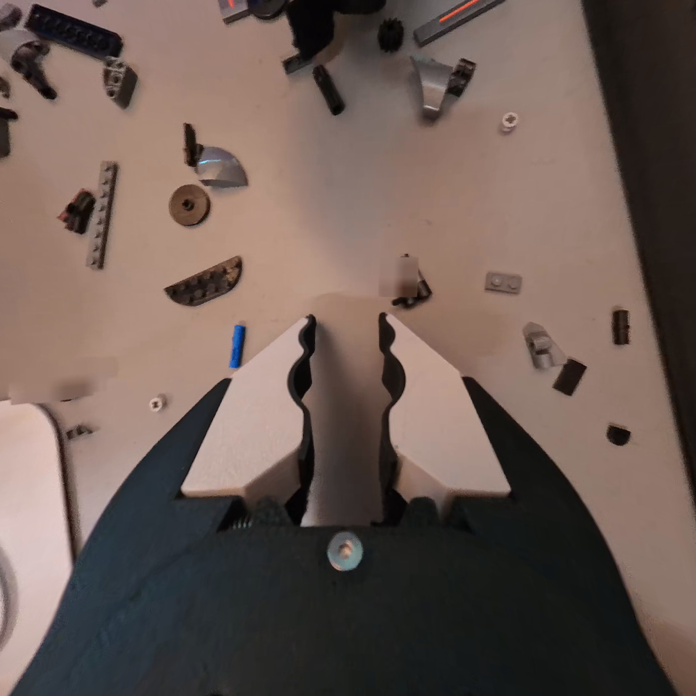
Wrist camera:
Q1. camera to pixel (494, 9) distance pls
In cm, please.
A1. 15.1 centimeters

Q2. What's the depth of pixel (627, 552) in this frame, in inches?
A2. 5.3 inches

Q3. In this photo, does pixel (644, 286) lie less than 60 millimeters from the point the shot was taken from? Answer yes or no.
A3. no

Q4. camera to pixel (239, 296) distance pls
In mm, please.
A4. 164 millimeters

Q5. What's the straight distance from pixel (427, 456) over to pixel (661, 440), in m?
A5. 0.144 meters

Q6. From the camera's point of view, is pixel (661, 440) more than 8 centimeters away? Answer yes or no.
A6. yes

